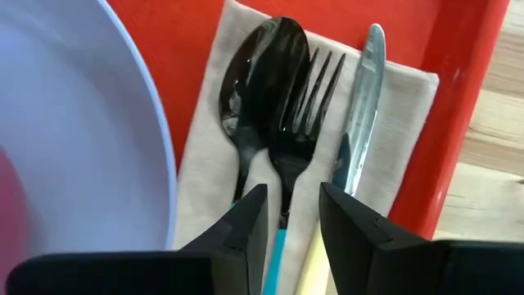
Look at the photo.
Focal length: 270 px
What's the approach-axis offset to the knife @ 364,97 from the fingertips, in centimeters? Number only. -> 4.3
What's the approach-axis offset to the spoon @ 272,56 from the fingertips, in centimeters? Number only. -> 3.9
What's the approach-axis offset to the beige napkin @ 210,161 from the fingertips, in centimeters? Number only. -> 3.4
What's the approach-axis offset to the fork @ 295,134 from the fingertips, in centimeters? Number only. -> 3.5
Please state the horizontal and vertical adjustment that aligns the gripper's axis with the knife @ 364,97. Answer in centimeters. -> 4.1 right, 3.2 up
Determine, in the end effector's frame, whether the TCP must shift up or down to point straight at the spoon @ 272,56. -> up
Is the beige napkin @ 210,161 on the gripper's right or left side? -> left
